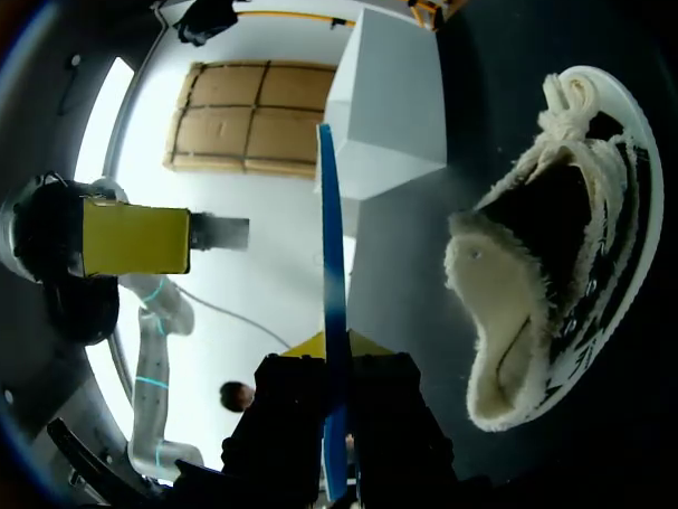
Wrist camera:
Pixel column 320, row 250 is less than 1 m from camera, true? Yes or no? no
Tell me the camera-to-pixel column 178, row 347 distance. Pixel column 178, row 347 appears at a camera distance of 1.35 m.
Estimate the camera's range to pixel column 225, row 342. From the lens, pixel column 225, row 342 is about 1.42 m away.
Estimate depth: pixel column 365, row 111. The range from the camera to pixel column 365, row 111 is 0.25 m.
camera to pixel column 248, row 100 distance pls The distance between the lens and pixel column 248, row 100 is 1.17 m.
